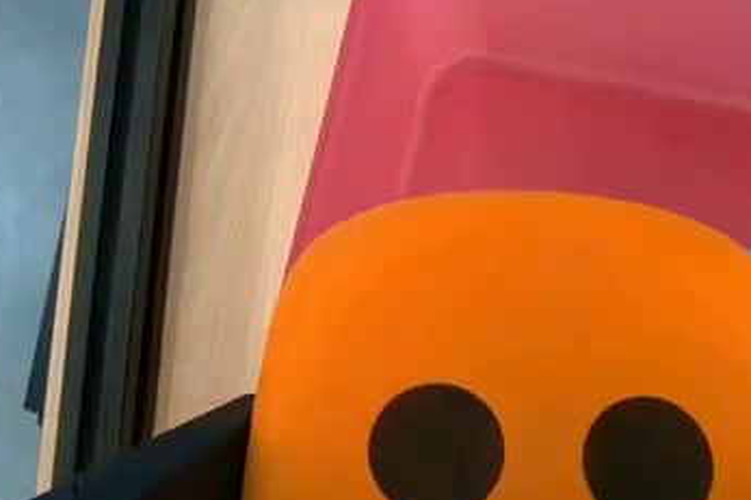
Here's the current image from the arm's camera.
[request] how far is the hand from the orange die at 539,453 at the finger tips
[reply] 0.023 meters.
